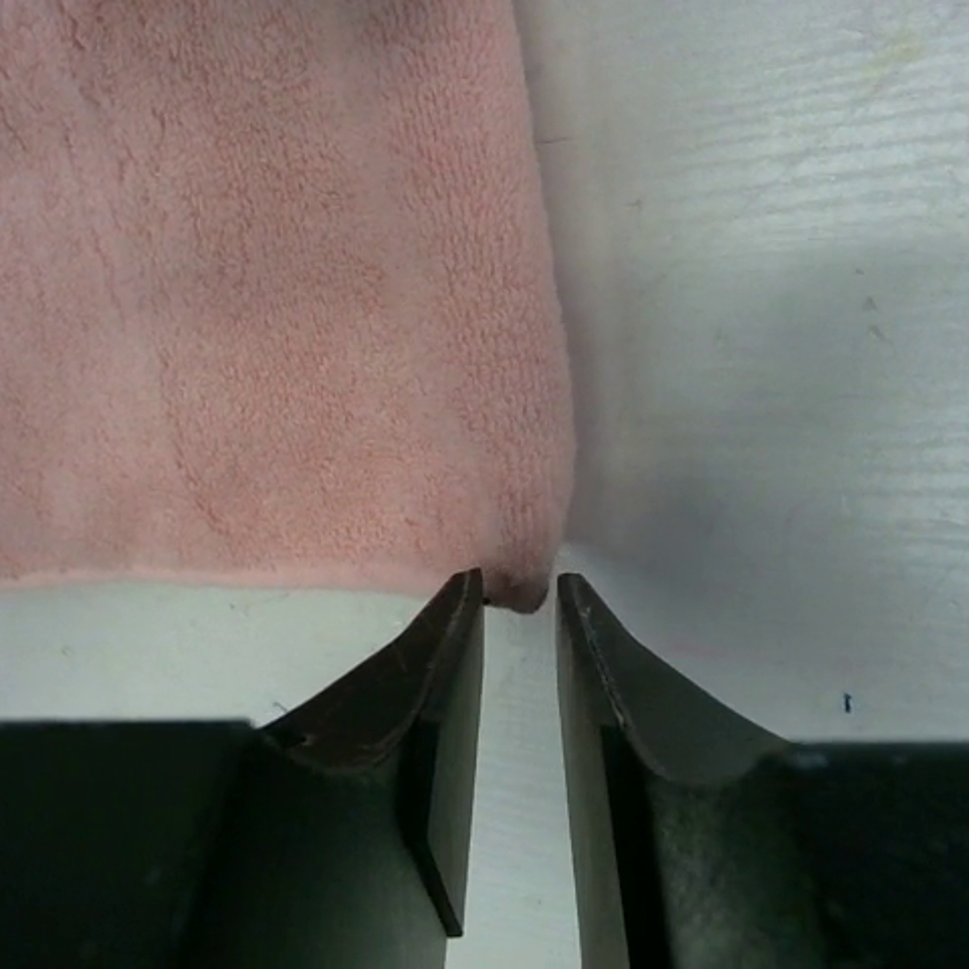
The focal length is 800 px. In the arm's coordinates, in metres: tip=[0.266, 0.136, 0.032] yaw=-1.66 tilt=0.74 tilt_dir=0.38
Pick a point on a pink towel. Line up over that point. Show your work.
Pink towel: pixel (210, 307)
Going straight down, the gripper lands at: (550, 564)
Offset right in the image ≈ -0.080 m
Offset up in the image ≈ 0.052 m
Image right, in the arm's axes = (cos(yaw), sin(yaw)) = (cos(-1.66), sin(-1.66)) = (-0.089, -0.996)
Image up, in the arm's axes = (-sin(yaw), cos(yaw)) = (0.996, -0.089)
Move = offset right · image right + offset up · image up = -0.080 · (-0.089, -0.996) + 0.052 · (0.996, -0.089) = (0.059, 0.075) m
New position = tip + move = (0.266, 0.136) + (0.059, 0.075) = (0.325, 0.211) m
Length of the move = √(0.059² + 0.075²) = 0.095 m
Lined up before moving (within 0.02 m)? 0.095 ≥ 0.02, so no
